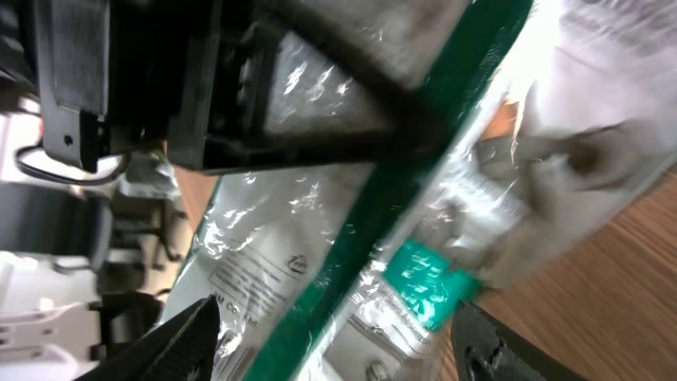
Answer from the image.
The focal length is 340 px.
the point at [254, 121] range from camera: 4.5 inches.
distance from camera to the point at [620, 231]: 7.6 inches.
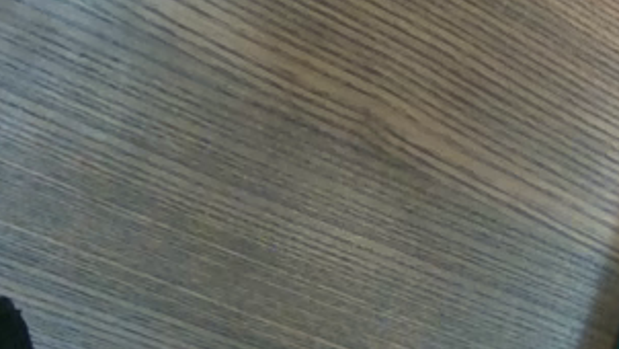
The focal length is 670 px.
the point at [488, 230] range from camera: 7.7 inches.
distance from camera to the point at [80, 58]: 7.2 inches.
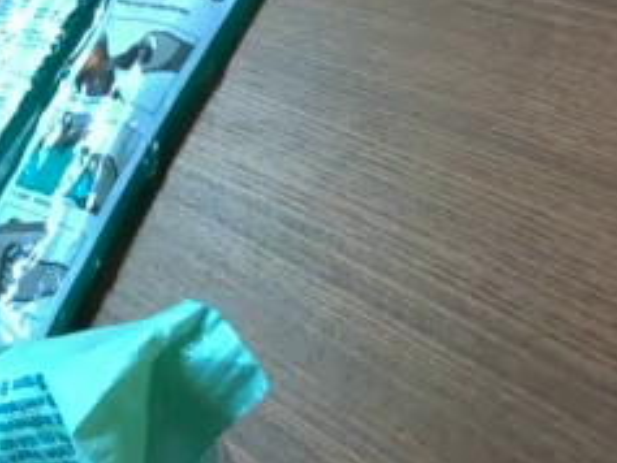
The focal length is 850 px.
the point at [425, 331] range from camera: 11.2 inches.
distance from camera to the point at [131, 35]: 14.1 inches.
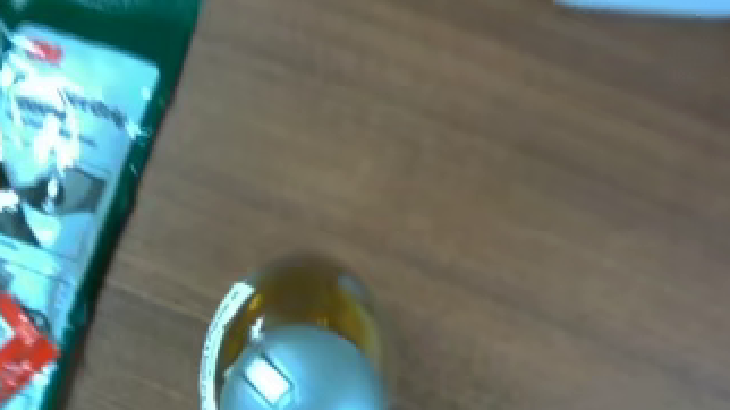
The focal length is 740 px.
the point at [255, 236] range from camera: 11.9 inches.
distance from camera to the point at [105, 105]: 11.2 inches.
